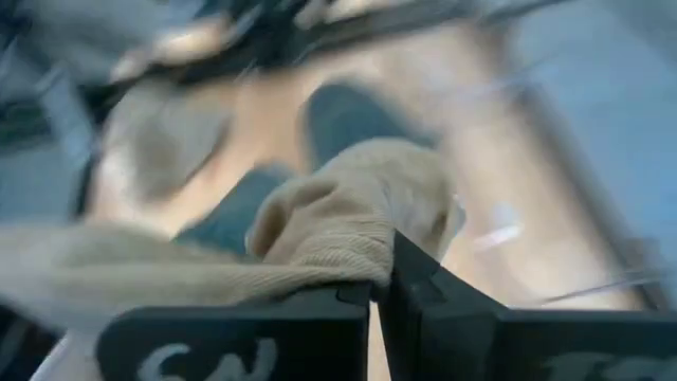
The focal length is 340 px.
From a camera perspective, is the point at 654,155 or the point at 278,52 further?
the point at 278,52

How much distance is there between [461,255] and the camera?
44.0cm

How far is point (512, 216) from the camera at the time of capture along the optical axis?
0.45m

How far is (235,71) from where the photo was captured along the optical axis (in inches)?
26.57

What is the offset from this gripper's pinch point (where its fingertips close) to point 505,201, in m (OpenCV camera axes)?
(0.216, -0.003, 0.352)

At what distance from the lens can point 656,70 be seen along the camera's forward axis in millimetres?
516

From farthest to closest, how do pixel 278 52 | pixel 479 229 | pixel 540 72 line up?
pixel 278 52, pixel 540 72, pixel 479 229

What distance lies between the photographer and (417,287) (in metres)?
0.07

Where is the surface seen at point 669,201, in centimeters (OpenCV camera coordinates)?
(41.3, 1.5, 42.4)

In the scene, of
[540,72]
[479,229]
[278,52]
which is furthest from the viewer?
[278,52]

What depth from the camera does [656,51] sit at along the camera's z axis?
0.53m

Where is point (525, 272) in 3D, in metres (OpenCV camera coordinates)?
(0.229, 0.101, 0.416)

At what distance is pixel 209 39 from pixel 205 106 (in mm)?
178

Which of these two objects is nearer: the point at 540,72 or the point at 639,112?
the point at 639,112

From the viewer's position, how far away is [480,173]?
0.49 meters

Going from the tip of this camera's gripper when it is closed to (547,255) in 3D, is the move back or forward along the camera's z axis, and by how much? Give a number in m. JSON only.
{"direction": "forward", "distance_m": 0.310}

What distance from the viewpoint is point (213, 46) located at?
71.0 cm

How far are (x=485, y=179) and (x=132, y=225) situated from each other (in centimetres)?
54.4

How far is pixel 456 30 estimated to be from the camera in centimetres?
62.6

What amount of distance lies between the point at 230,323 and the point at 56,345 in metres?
0.59

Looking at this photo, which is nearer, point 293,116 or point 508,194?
point 508,194

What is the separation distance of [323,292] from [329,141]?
430 millimetres

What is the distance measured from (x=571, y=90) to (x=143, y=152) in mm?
686

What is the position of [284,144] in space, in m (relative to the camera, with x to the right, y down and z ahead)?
(-0.088, -0.075, 0.572)

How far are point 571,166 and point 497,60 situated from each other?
0.22m

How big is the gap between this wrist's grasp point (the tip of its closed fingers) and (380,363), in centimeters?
33.9

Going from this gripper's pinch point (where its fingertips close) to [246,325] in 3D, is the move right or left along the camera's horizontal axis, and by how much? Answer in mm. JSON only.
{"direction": "left", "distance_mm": 20}
